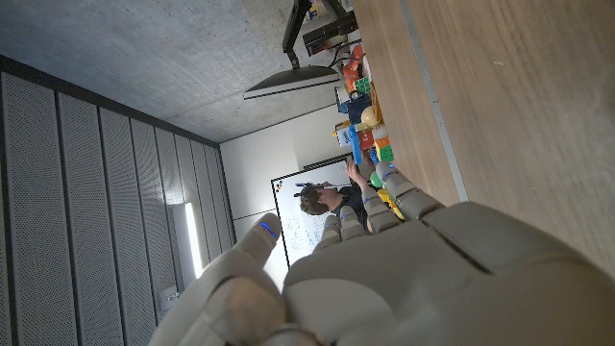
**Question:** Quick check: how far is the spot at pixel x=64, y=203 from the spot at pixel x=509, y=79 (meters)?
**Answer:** 1.610

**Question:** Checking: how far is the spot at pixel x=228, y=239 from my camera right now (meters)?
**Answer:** 2.150

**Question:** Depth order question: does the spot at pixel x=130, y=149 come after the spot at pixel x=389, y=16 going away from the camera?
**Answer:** yes

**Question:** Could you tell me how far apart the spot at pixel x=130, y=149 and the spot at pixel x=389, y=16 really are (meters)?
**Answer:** 1.719

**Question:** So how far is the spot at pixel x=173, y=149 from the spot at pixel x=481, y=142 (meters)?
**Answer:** 2.042

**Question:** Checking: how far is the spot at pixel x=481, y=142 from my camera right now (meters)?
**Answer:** 0.186

